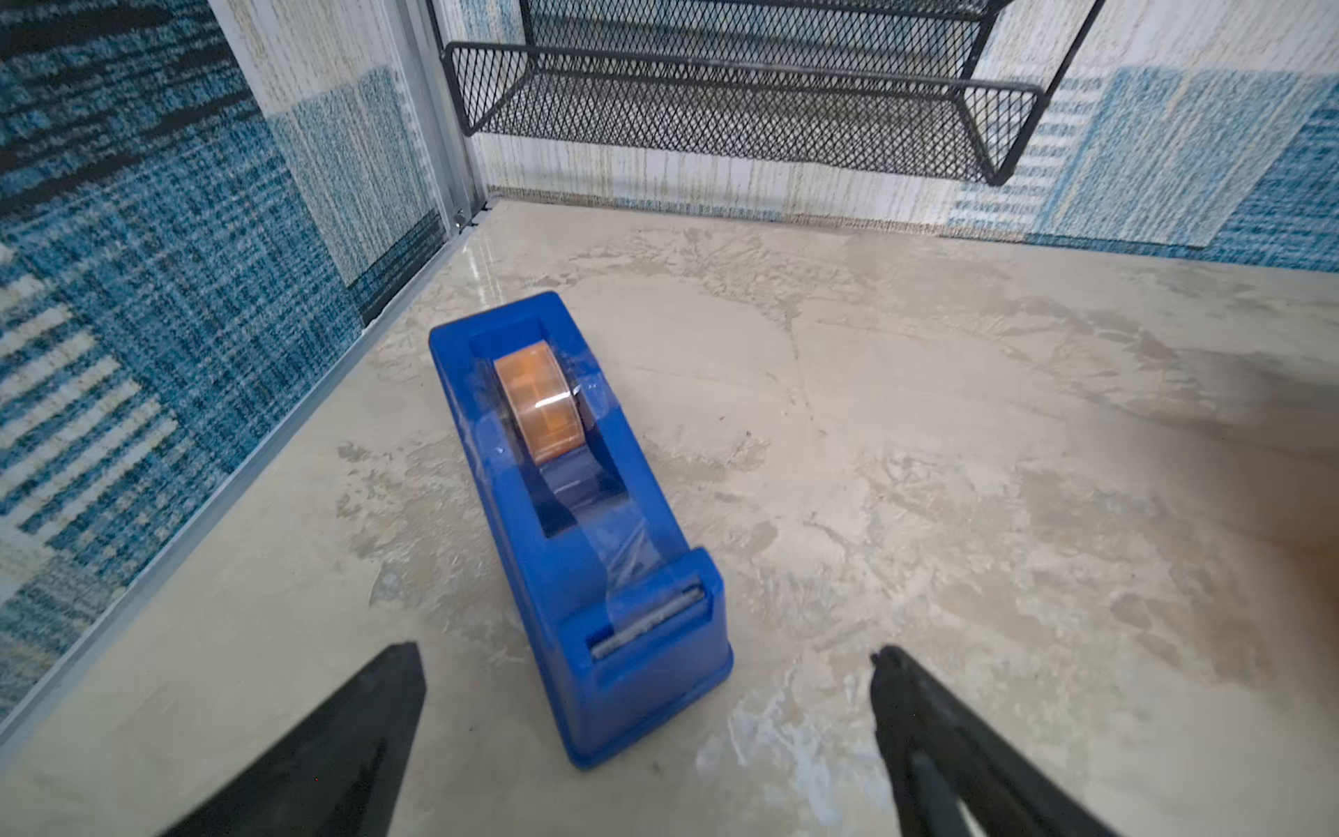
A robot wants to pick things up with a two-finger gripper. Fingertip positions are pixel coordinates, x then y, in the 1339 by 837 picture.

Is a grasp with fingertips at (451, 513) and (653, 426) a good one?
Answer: Yes

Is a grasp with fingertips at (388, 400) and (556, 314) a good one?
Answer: No

